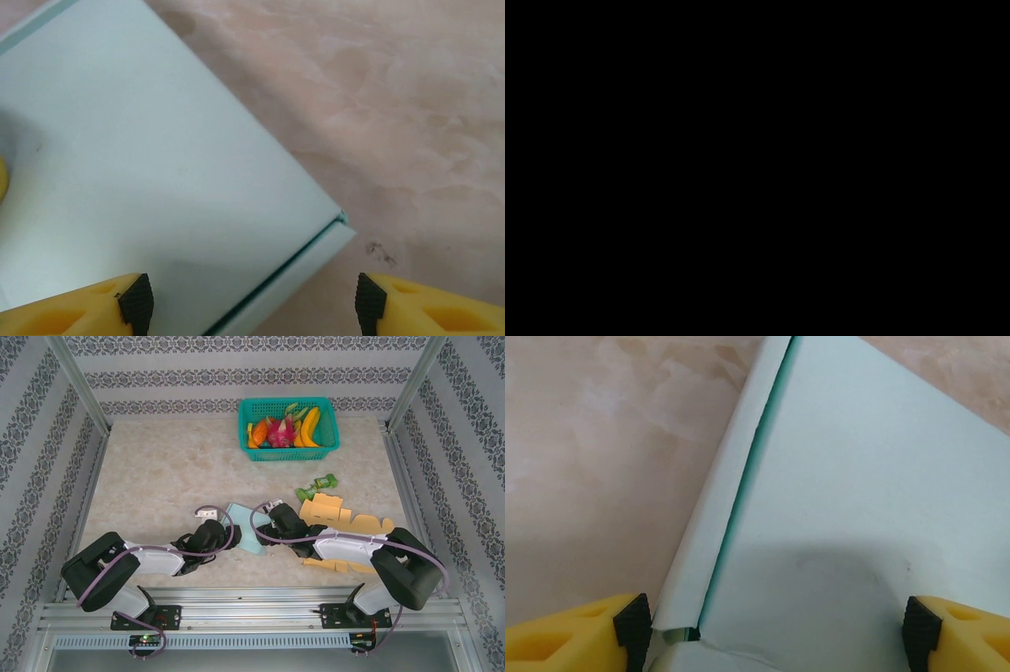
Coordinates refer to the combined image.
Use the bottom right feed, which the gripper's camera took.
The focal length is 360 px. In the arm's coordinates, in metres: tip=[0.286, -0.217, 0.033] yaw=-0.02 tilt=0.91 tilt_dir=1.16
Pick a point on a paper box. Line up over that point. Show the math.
Paper box: at (871, 498)
Going straight down, the gripper lands at: (775, 614)
Offset right in the image ≈ 0.021 m
Offset up in the image ≈ 0.030 m
Image right, in the arm's axes = (cos(yaw), sin(yaw)) = (cos(-0.02), sin(-0.02)) = (1.000, -0.020)
Image up, in the arm's axes = (-sin(yaw), cos(yaw)) = (0.020, 1.000)
Move = offset right · image right + offset up · image up = 0.021 · (1.000, -0.020) + 0.030 · (0.020, 1.000) = (0.022, 0.030) m
Goal = tip + move = (0.286, -0.217) + (0.022, 0.030) = (0.308, -0.187) m
Length of the move = √(0.022² + 0.030²) = 0.037 m
Lined up to begin with (within 0.02 m)? 0.037 ≥ 0.02, so no
